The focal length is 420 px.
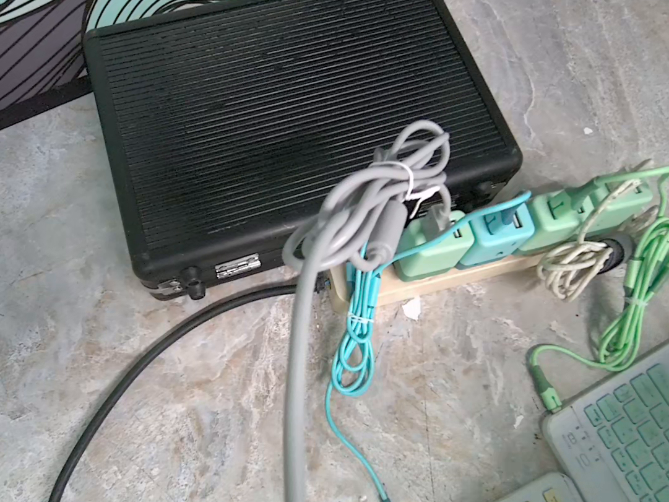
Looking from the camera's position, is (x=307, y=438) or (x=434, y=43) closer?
(x=307, y=438)

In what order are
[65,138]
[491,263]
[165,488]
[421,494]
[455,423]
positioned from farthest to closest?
[65,138] > [491,263] > [455,423] > [421,494] > [165,488]

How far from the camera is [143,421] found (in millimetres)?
283

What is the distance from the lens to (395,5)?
37.7 centimetres

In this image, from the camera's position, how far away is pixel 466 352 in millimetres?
336

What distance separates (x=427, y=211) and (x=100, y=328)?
25.4cm

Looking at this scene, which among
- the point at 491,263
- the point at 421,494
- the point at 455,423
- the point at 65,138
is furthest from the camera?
the point at 65,138

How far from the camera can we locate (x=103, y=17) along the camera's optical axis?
39.1 centimetres

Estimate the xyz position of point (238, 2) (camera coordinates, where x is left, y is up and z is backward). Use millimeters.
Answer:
(80, 185, -357)

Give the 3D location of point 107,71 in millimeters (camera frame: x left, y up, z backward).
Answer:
(173, 125, -319)

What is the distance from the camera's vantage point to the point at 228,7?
0.354 m

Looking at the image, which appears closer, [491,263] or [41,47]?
[491,263]

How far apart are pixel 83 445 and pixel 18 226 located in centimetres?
18.4

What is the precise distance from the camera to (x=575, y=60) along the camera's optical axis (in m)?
0.469

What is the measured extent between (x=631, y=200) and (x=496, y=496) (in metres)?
0.215

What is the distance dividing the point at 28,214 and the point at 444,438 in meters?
0.377

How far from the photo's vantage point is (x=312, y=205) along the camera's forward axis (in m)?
0.298

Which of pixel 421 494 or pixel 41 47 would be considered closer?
pixel 421 494

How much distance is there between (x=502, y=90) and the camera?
444mm

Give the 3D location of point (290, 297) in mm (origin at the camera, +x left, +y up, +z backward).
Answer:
(37, -37, -335)

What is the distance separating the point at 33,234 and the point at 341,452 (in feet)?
0.979

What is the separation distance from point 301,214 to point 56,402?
0.223 metres

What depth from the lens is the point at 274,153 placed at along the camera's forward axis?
31.0cm
